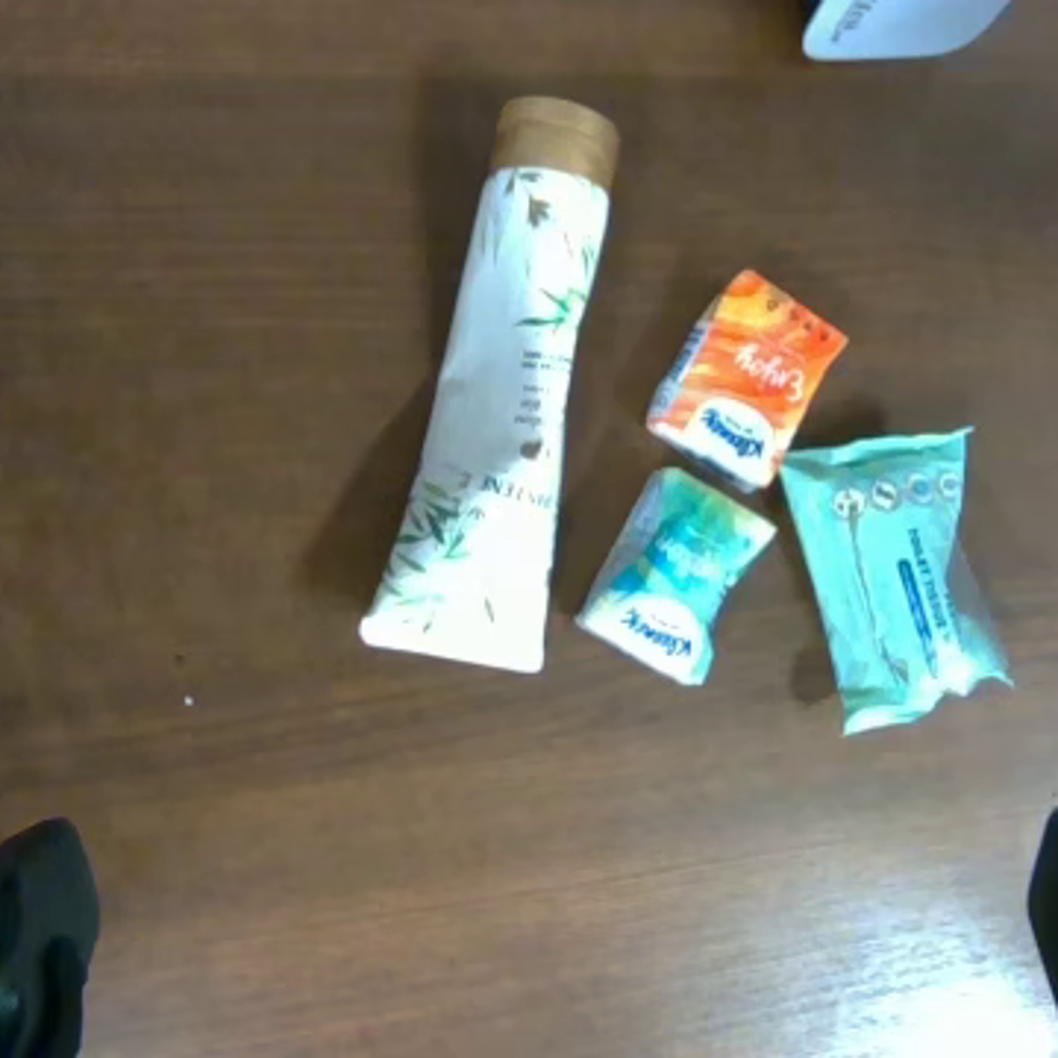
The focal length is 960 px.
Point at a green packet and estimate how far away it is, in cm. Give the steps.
Pixel: (871, 489)
Endpoints: (872, 440), (918, 719)
Apparent size = sqrt((918 - 872)^2 + (719 - 440)^2) = 283 px
True size ≈ 11.6 cm
Depth = focal length * true size / apparent size = 960 * 11.6 / 283 = 39.3 cm
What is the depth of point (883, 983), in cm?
41.2
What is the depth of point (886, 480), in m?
0.386
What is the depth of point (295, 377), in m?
0.372
